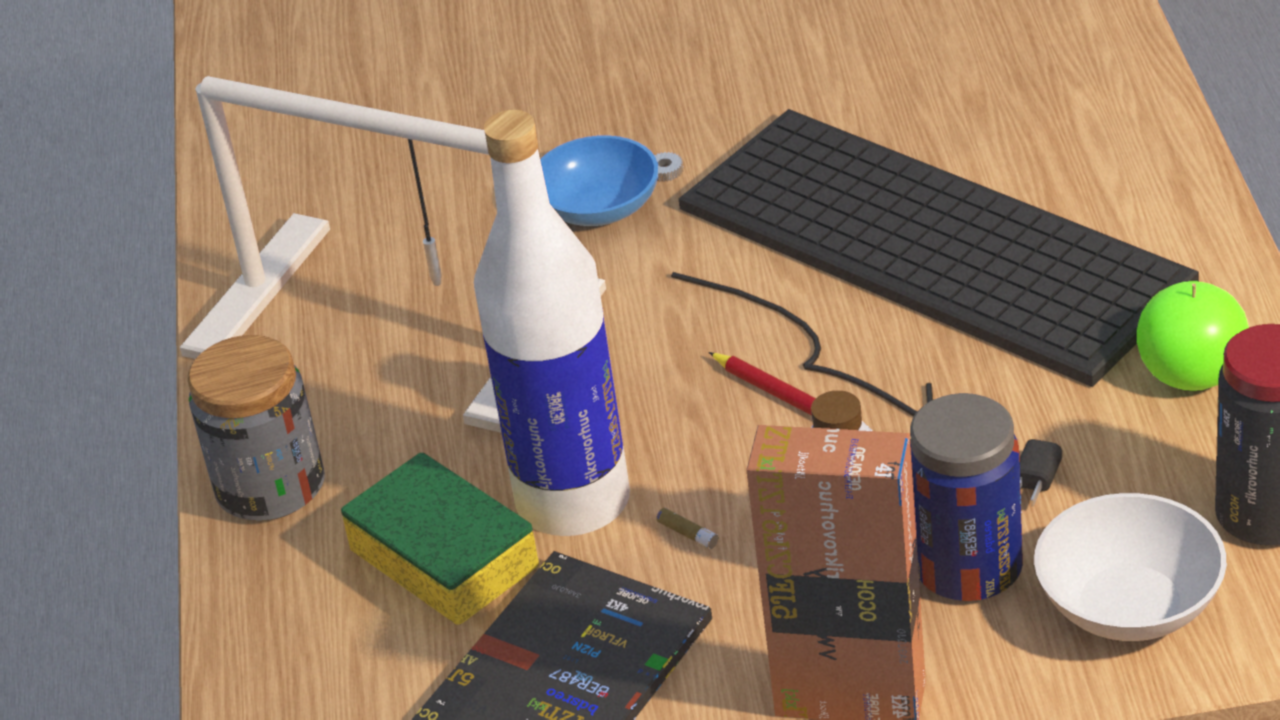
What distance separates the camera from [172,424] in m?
2.98

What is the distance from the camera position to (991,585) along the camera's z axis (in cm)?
178.9

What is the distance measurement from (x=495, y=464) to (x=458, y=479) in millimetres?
67

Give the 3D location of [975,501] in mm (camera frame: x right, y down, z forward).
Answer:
(200, 84, 1741)

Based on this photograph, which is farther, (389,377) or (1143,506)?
(389,377)

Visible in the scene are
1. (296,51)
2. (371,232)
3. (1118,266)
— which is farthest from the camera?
(296,51)

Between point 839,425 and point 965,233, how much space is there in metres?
0.34

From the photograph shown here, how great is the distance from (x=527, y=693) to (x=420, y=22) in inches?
30.12

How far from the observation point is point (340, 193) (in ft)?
7.20

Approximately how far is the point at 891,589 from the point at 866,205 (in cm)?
49.4

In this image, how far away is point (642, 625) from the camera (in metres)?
1.80

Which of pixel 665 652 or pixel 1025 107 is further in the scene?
pixel 1025 107

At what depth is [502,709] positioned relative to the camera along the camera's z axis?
1.76 meters

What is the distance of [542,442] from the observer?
72.23 inches

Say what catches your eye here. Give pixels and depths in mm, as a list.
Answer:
- keyboard (938,244): 2045 mm
- box (838,572): 1656 mm

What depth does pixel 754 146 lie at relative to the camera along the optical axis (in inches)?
84.84

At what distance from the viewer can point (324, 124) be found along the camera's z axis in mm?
2266

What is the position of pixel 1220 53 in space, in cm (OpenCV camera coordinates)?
(64.8, -34.2, 326.2)
